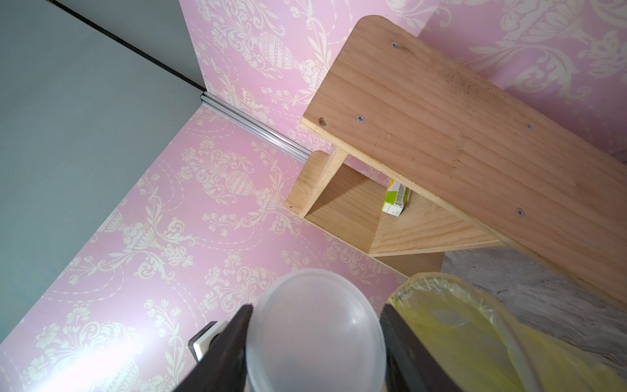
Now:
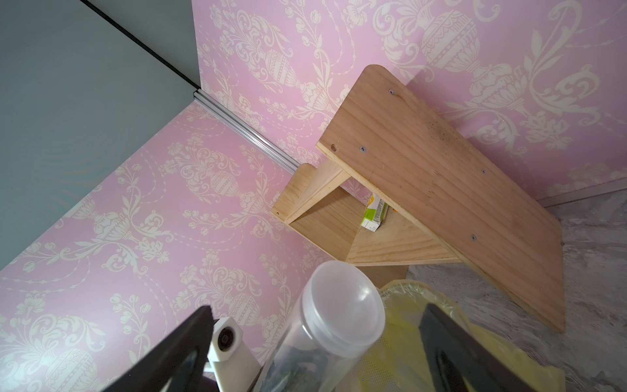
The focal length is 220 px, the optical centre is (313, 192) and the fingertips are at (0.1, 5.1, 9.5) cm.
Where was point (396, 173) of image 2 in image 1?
[407, 143]
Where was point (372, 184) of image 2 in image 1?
[375, 160]
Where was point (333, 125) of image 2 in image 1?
[320, 95]
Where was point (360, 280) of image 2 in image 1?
[340, 291]
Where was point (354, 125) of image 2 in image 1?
[348, 92]
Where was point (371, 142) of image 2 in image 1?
[370, 109]
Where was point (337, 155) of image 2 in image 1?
[328, 130]
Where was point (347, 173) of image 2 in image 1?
[344, 150]
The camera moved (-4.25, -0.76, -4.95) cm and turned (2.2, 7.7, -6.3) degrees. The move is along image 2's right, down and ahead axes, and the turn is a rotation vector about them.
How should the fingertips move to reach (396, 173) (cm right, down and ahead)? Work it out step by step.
Same point in image 1: (407, 143)
Lens distortion: small
Without the rotation = (407, 143) rotated by (-2.2, -7.7, 6.3) degrees = (377, 162)
Disparity in x = 377 - 396 = -19 px
Pixels from centre = 377 - 313 = 64 px
Depth = (focal length × move right - pixels from centre × move ahead) / disparity = (220 × (-4.25) - 64 × (-4.95)) / (-19) = (-935 - (-316.8)) / (-19) = -618.2 / (-19) = 32.5 cm
Right of the camera ≈ 12.2 cm
Down from the camera ≈ -2.6 cm
From the fingertips = (right, down, depth) - fingertips = (12.2, -2.6, 32.5) - (0.1, 5.1, 9.5) = (12.1, -7.7, 23.0) cm
If I closed now, would that point be between the fingertips? no
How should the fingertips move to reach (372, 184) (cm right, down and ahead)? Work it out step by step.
Same point in image 1: (375, 160)
Lens distortion: small
Without the rotation = (375, 160) rotated by (-2.2, -7.7, 6.3) degrees = (346, 175)
Disparity in x = 346 - 372 = -26 px
Pixels from centre = 346 - 313 = 33 px
Depth = (focal length × move right - pixels from centre × move ahead) / disparity = (220 × (-4.25) - 33 × (-4.95)) / (-26) = (-935 - (-163.35)) / (-26) = -771.65 / (-26) = 29.7 cm
Right of the camera = (x - centre x) × depth / focal length = (372 - 313) × 29.7 / 220 = 8.0 cm
Down from the camera = (y - centre y) × depth / focal length = (184 - 192) × 29.7 / 220 = -1.1 cm
From the fingertips = (right, down, depth) - fingertips = (8.0, -1.1, 29.7) - (0.1, 5.1, 9.5) = (7.9, -6.2, 20.2) cm
If I closed now, would that point be between the fingertips? no
